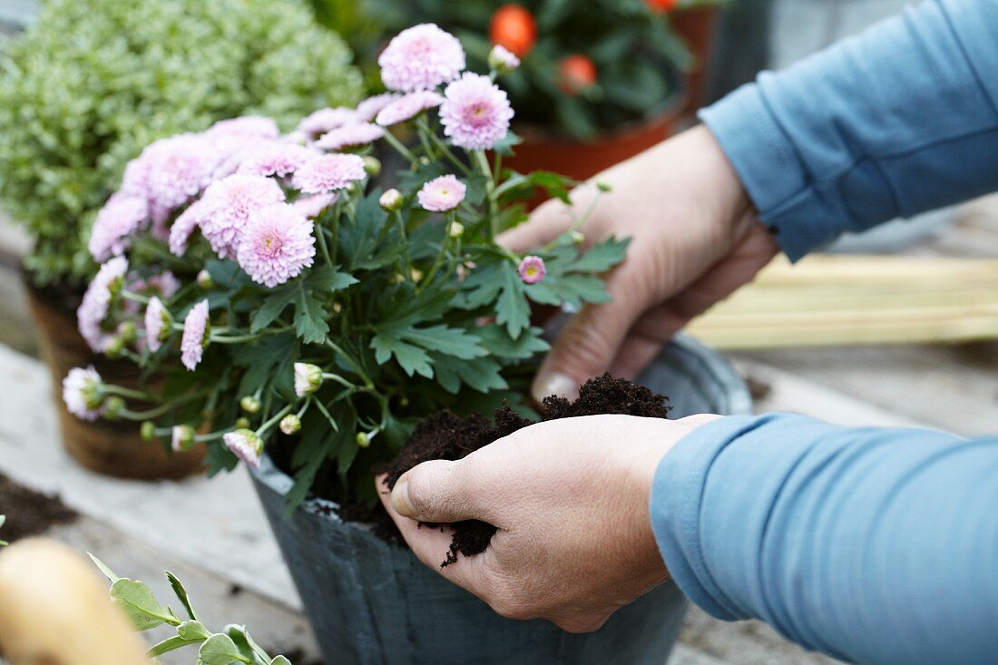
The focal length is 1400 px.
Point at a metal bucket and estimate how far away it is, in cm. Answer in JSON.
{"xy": [441, 612], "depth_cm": 52.6}
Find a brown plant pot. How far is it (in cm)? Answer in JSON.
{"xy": [99, 435], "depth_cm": 73.4}
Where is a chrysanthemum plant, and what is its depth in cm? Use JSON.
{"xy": [327, 277], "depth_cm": 51.1}
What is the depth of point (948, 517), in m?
0.389
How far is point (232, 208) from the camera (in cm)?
50.1
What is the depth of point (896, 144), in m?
0.612
